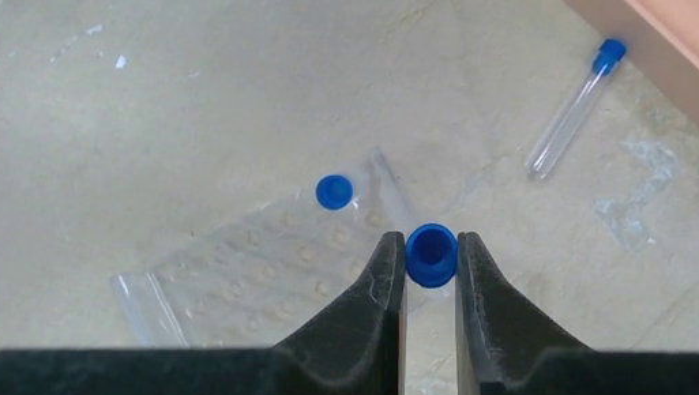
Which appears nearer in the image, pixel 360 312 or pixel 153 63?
pixel 360 312

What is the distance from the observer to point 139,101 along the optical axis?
0.315 metres

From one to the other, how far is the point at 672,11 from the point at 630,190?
9.2 cm

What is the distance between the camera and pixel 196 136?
0.312m

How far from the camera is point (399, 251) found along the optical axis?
0.419 feet

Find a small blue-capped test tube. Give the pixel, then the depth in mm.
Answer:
(431, 254), 138 mm

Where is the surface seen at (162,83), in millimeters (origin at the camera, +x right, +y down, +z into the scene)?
(-93, -58, 315)

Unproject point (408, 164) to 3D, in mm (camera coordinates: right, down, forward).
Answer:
(31, -17, 303)

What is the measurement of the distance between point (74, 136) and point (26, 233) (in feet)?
0.171

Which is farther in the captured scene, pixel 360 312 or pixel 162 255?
pixel 162 255

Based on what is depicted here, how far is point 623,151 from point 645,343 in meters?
0.100

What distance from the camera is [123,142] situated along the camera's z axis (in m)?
0.314

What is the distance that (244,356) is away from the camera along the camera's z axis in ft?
0.117

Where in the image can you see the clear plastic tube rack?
(247, 281)

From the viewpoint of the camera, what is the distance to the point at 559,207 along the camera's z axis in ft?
0.967

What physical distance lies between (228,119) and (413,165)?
0.097m

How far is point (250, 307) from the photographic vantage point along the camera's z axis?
11.96 inches

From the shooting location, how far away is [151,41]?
12.48 inches
